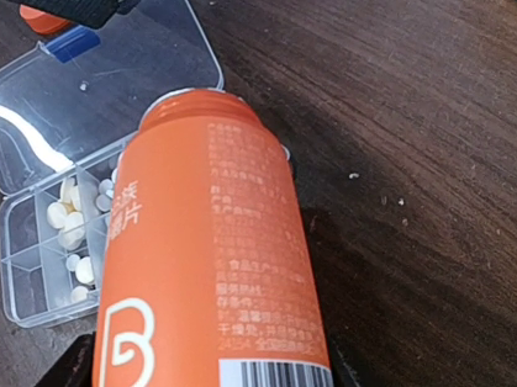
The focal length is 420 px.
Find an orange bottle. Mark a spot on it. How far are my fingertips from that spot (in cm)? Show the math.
Where the fingertips would meet: pixel (211, 356), depth ≈ 9.2 cm
Orange bottle: pixel (211, 335), depth ≈ 6.4 cm
Ahead = object depth - fingertip depth = 6.4 - 9.2 = -2.8 cm
Right of the fingertips ≈ 0.0 cm
Down from the fingertips ≈ -2.1 cm
Total distance = √(ahead² + right² + down²) = √((-2.8)² + 0.0² + (-2.1)²) = 3.5 cm
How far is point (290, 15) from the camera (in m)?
0.207
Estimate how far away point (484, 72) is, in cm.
15.3
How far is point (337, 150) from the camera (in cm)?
16.3
